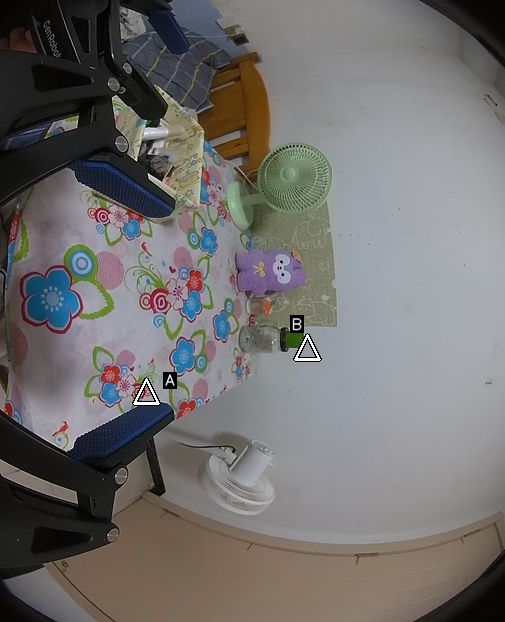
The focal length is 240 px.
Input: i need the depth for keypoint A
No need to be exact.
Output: 37 centimeters
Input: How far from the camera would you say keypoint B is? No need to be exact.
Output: 77 centimeters
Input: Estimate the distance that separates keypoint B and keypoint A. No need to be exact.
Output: 56 centimeters
